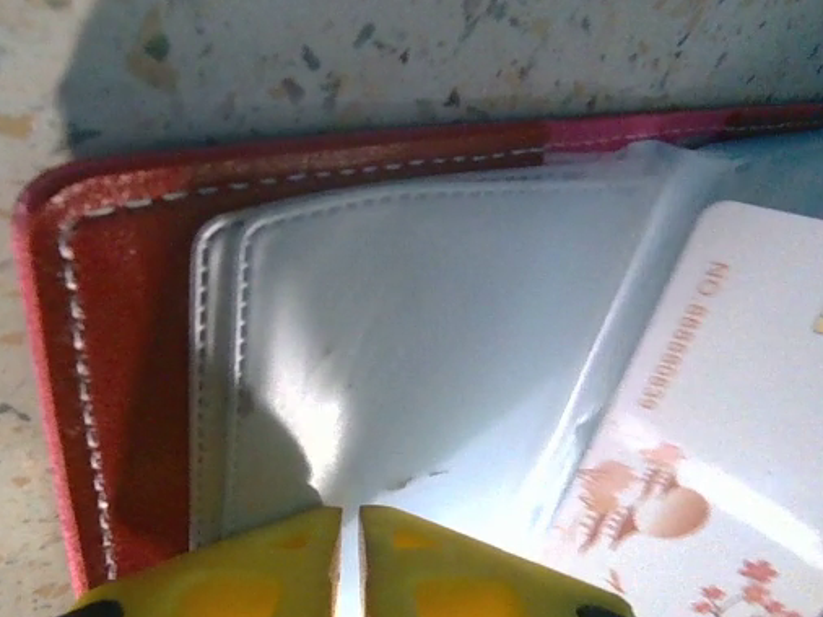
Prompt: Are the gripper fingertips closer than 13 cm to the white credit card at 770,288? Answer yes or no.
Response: Yes

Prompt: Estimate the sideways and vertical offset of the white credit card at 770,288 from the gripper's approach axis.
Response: Right: 6.4 cm / up: 3.2 cm

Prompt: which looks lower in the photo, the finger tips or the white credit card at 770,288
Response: The finger tips

